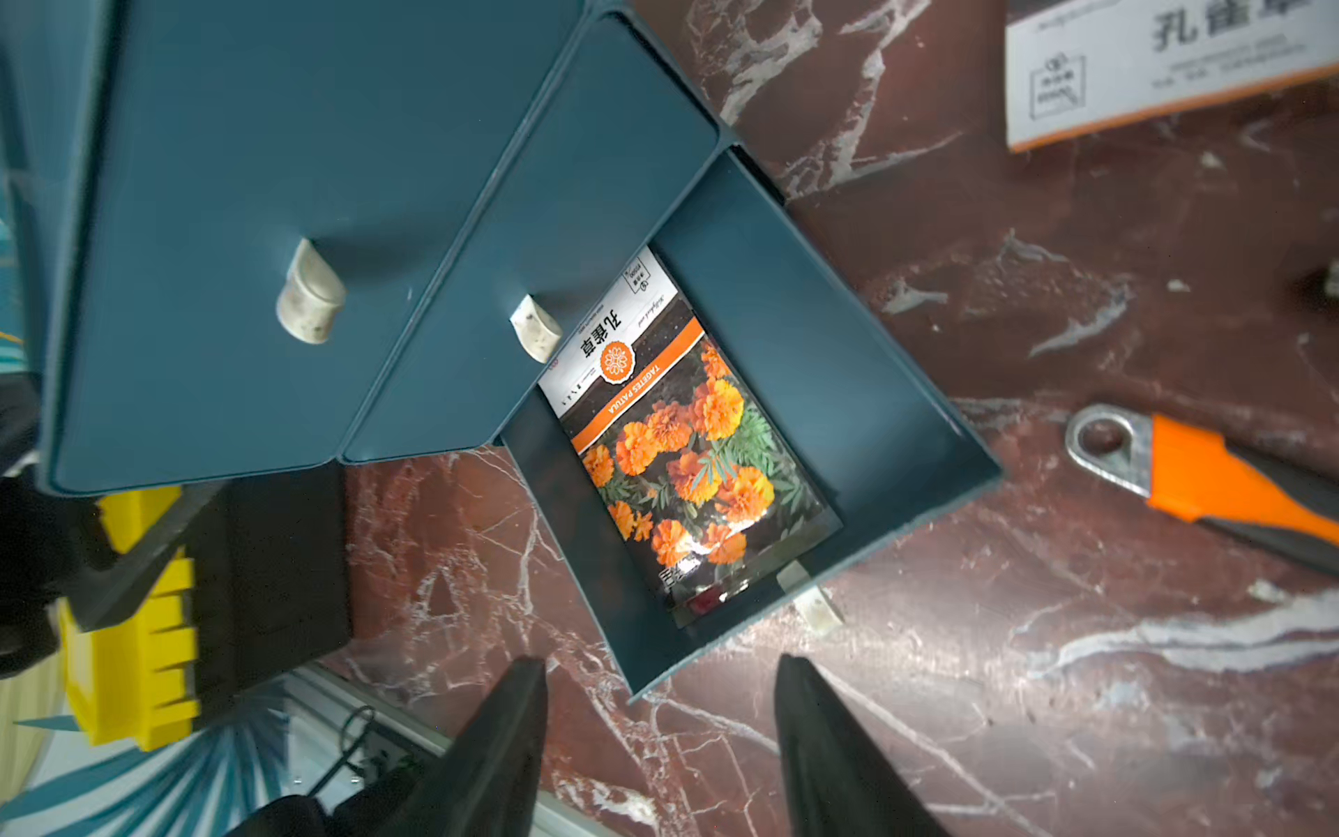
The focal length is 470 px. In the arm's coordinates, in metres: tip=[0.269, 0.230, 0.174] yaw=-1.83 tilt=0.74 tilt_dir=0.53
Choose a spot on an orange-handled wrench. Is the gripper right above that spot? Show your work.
Orange-handled wrench: at (1215, 483)
Where the gripper would land: (836, 536)
Error right in the image ≈ 0.121 m
Error up in the image ≈ 0.031 m
Image right, in the arm's axes = (cos(yaw), sin(yaw)) = (cos(-1.83), sin(-1.83)) = (-0.256, -0.967)
Image up, in the arm's axes = (-sin(yaw), cos(yaw)) = (0.967, -0.256)
Move = error right * image right + error up * image up = 0.121 * (-0.256, -0.967) + 0.031 * (0.967, -0.256) = (-0.001, -0.125) m
New position = tip + move = (0.269, 0.230) + (-0.001, -0.125) = (0.268, 0.105) m
Distance to move = sqrt((-0.001)^2 + (-0.125)^2) = 0.125 m
Lined up (within 0.02 m)? 0.125 >= 0.02, so no
